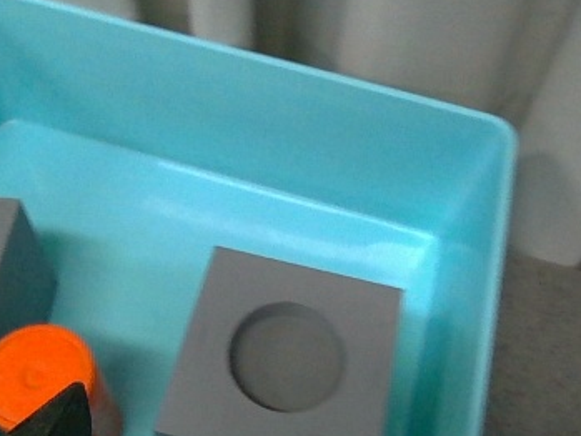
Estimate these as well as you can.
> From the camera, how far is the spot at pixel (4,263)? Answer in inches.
11.6 inches
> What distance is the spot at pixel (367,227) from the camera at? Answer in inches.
16.3 inches
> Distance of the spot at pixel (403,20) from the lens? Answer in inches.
12.8 inches
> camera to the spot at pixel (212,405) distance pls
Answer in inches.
10.3 inches
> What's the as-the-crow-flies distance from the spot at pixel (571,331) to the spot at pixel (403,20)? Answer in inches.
8.1 inches
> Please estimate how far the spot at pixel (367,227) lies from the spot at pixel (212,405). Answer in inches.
7.3 inches
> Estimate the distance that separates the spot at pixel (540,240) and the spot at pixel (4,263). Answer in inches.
12.0 inches
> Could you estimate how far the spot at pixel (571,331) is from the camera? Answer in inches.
15.2 inches
